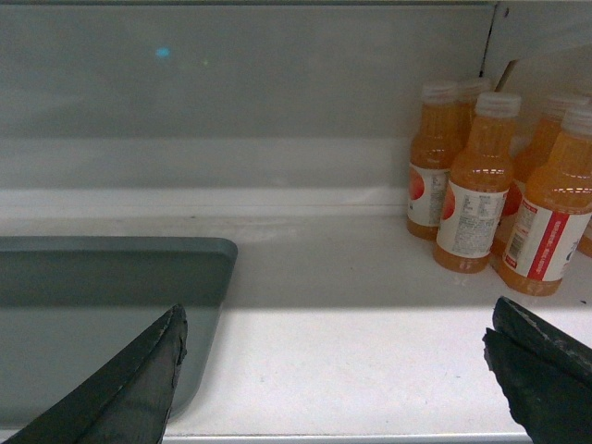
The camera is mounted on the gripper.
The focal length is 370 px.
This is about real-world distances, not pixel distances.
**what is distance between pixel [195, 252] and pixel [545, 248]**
Roughly 0.393 meters

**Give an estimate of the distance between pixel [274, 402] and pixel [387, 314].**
Roughly 0.148 meters

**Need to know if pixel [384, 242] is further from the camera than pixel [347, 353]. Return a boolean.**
True

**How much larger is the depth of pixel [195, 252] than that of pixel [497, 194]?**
Roughly 0.079 meters

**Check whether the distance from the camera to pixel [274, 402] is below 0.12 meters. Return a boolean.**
False

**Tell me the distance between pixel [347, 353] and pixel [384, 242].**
Roughly 0.200 meters

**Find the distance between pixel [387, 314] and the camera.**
Roughly 0.375 meters

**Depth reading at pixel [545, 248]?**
Roughly 0.376 meters

